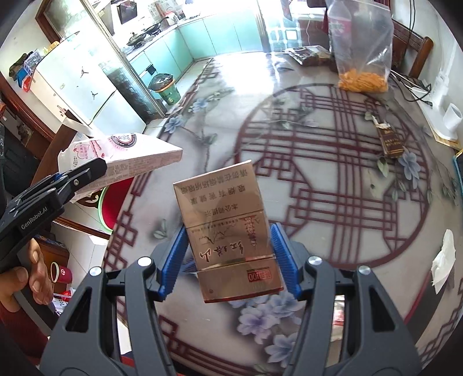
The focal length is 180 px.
Not the length, the width: how wide is the tan cigarette pack at (220,205)? Roughly is fine.
=> 5cm
The tan cigarette pack at (220,205) and the box at (129,154): which of them is farther from the lens?
=> the box
